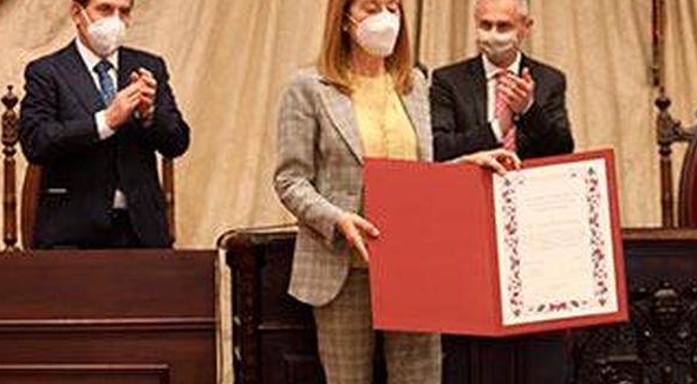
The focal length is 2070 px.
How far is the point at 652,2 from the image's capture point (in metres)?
7.40

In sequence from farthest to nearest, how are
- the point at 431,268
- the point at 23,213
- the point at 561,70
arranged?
1. the point at 561,70
2. the point at 23,213
3. the point at 431,268

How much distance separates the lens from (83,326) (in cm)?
529

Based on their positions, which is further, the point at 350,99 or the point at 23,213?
the point at 23,213

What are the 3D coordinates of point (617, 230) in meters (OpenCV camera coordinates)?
(0.62, 0.09, 4.73)

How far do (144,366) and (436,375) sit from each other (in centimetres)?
94

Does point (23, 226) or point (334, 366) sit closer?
point (334, 366)

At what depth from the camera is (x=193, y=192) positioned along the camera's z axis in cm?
727

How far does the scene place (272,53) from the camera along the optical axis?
7.31 meters

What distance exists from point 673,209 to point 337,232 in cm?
227

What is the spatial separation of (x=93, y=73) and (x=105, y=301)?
630 mm

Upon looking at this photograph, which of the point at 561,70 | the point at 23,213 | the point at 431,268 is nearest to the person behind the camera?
the point at 431,268

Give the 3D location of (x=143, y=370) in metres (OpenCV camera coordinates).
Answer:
(-0.52, 0.46, 5.30)

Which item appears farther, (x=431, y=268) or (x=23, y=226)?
(x=23, y=226)

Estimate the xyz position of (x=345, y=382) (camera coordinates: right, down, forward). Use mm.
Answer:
(-7, 433, 4698)

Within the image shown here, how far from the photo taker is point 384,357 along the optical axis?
4845 mm

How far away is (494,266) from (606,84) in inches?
113

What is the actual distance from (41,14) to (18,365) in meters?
2.25

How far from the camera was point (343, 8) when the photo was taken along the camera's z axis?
461 centimetres

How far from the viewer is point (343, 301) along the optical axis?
15.4ft

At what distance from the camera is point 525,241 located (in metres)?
4.69

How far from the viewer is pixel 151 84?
17.0 feet

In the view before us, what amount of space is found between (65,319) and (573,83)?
270cm
